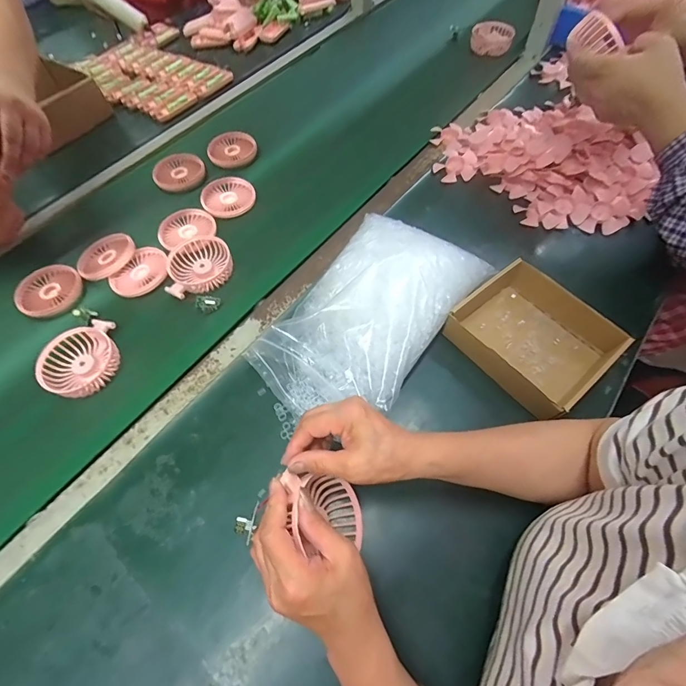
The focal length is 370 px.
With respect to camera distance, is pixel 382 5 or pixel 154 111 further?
pixel 382 5

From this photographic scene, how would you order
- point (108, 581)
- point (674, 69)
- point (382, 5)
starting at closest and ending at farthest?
point (108, 581) → point (674, 69) → point (382, 5)

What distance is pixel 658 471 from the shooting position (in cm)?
23.4

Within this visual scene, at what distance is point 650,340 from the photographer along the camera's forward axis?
62.5cm

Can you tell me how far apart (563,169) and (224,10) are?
906 mm

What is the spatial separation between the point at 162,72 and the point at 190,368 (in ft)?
2.510

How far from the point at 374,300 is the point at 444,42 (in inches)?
32.98

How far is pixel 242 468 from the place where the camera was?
0.410 meters

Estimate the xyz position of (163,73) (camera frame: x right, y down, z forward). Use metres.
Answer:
(-0.403, -0.607, 0.831)

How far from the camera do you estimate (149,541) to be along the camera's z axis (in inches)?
14.81

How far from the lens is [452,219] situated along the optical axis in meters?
0.600

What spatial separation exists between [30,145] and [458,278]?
23.99 inches

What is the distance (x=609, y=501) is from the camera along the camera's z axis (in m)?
0.253

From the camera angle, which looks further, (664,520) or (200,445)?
(200,445)

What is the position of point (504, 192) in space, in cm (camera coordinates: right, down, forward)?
(27.0, -25.0, 61.7)

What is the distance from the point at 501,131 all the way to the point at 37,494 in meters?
0.873

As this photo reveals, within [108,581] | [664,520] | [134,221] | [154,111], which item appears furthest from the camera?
[154,111]

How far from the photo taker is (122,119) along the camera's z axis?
77.8 centimetres

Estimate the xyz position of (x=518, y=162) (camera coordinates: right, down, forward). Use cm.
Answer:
(28.3, -29.1, 59.5)

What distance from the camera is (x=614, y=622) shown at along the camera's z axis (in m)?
0.180

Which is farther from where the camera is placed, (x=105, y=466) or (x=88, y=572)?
(x=105, y=466)

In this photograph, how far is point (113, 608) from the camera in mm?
350

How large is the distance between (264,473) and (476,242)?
0.463m
